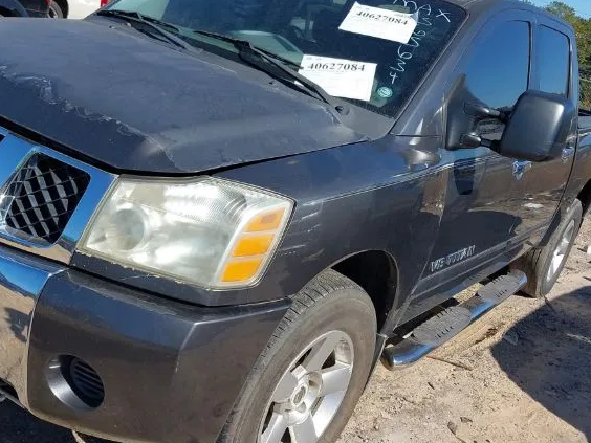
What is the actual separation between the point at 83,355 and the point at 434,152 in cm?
153

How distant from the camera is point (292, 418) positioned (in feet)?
8.71

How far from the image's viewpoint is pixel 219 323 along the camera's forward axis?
2.06 m

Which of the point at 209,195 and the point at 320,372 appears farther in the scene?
the point at 320,372

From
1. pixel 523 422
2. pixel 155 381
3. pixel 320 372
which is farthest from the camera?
pixel 523 422

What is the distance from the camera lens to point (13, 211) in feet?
7.07

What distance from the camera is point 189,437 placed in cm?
218

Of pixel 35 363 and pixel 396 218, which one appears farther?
pixel 396 218

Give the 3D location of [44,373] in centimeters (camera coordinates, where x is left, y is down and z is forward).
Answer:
(69, 42, 212)

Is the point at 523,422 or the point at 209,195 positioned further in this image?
the point at 523,422

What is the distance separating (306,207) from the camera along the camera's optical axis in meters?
2.23

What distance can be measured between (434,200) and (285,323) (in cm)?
91

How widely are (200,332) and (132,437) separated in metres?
0.40

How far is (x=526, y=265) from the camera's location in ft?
17.7

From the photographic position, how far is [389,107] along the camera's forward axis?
290 cm

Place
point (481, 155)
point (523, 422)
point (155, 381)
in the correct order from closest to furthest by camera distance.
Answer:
point (155, 381) < point (481, 155) < point (523, 422)

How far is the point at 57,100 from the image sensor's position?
2204 mm

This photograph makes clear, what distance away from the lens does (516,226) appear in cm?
408

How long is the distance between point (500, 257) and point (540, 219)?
526mm

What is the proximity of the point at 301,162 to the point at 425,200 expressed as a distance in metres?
0.69

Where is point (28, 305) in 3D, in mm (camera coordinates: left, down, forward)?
(708, 223, 2045)

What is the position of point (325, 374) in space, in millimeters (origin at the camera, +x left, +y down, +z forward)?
(-101, 524, 2702)

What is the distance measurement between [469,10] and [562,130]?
2.39ft
